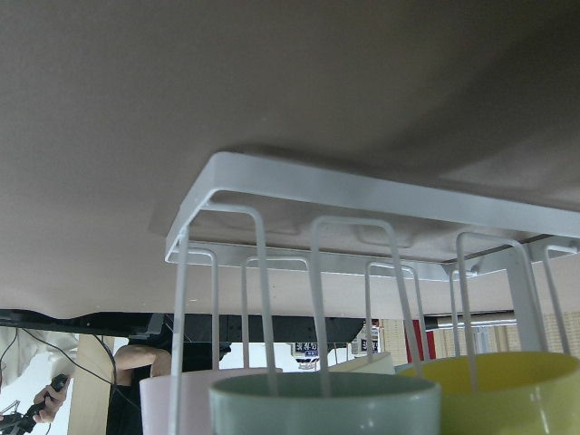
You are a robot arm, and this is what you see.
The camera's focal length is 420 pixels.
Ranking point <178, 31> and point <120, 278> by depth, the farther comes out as point <120, 278>.
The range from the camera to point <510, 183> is 183 mm.
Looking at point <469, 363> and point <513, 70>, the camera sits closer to point <513, 70>.
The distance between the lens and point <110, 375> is 1177 mm.
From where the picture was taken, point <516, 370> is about 190 mm away.
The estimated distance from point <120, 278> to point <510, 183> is 333 mm.
